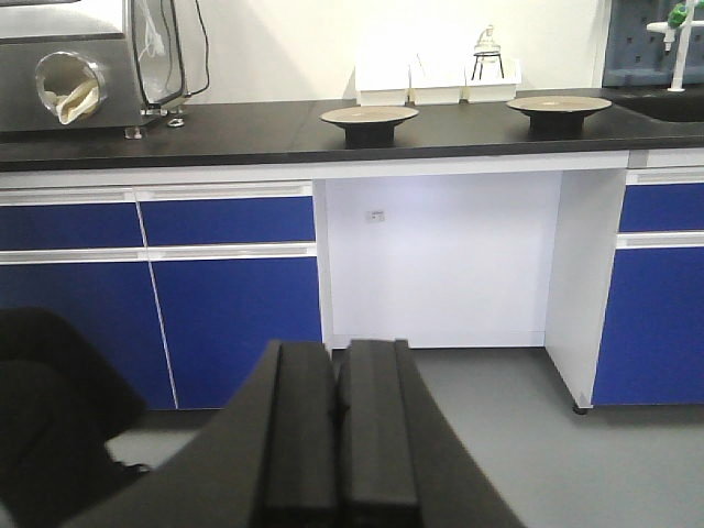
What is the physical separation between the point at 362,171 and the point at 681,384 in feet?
3.108

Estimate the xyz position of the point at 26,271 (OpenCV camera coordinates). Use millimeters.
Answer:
(-727, 70, 1285)

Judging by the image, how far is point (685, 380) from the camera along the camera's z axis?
52.45 inches

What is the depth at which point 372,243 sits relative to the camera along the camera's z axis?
5.292 feet

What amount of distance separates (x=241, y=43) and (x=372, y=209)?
71.3cm

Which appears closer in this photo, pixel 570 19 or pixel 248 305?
pixel 248 305

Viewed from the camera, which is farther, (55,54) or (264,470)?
(55,54)

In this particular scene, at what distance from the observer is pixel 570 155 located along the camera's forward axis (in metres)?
1.127

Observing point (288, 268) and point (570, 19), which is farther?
point (570, 19)

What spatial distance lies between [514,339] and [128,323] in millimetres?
1136

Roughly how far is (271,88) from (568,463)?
139.1 cm

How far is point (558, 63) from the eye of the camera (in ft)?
5.766

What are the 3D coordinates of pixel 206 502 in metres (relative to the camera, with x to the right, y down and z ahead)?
(-0.016, 0.031, 0.065)

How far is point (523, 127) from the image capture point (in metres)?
1.244

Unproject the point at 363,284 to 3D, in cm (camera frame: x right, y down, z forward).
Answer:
(7.7, 13.2, 166.6)

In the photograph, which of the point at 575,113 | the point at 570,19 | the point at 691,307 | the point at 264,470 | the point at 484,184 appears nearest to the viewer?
the point at 264,470

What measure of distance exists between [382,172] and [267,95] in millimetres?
829

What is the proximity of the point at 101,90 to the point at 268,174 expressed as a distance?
1.523 feet

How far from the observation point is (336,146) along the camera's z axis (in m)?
1.168

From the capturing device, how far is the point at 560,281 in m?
1.550

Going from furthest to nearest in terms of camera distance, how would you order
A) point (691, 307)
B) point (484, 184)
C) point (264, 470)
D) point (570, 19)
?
point (570, 19) > point (484, 184) > point (691, 307) > point (264, 470)

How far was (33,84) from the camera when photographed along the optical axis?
1.272 m

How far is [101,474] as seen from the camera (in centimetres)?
92.8
